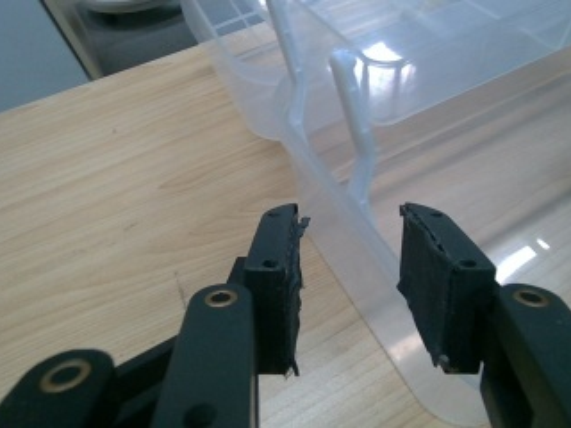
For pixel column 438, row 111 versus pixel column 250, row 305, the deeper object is pixel column 438, row 111.
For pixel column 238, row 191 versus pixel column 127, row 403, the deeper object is pixel column 238, row 191.
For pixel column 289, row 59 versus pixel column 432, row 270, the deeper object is pixel column 289, row 59.
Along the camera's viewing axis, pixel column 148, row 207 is thirty centimetres out.
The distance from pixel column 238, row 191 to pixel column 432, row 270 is twenty-three centimetres.
